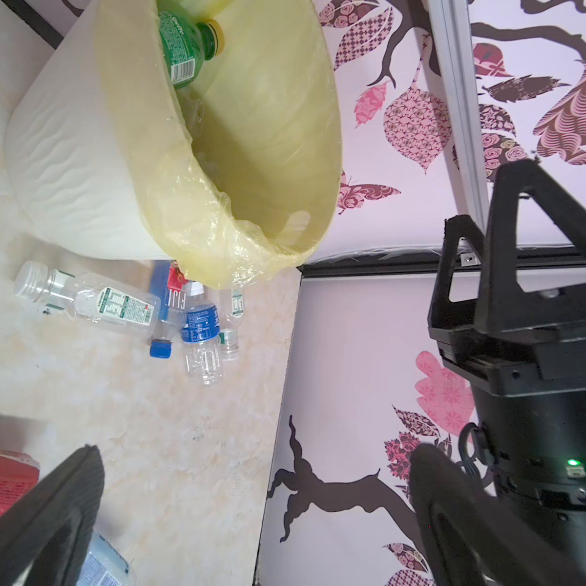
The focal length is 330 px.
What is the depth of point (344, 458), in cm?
73.6
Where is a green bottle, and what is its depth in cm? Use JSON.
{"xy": [194, 41], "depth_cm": 31.8}
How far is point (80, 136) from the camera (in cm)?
24.9
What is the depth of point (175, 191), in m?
0.20
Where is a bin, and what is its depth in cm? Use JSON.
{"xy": [220, 198], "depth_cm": 20.5}
